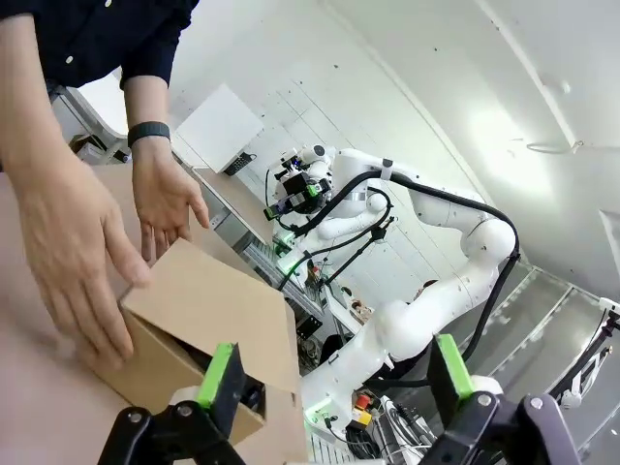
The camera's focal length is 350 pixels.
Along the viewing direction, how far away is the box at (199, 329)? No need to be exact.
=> About 0.30 metres.
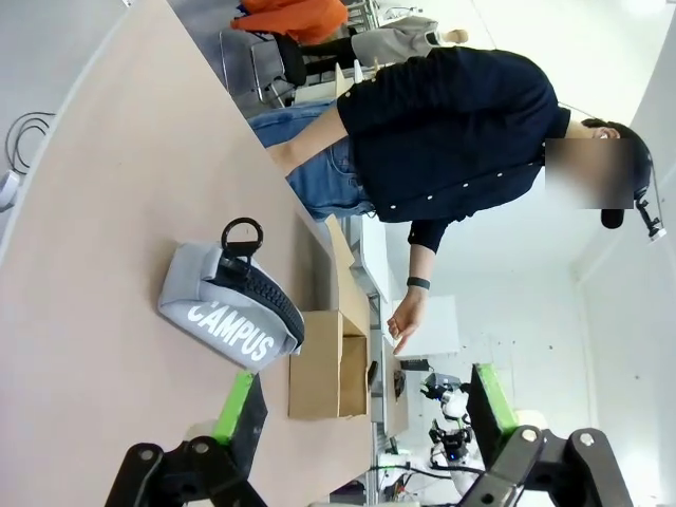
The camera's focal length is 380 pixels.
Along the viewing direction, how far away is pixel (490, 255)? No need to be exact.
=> About 3.31 metres.
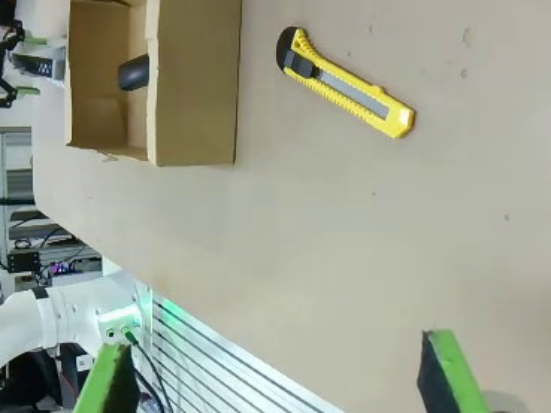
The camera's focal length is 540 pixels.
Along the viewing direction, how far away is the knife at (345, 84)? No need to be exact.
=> About 0.38 metres.
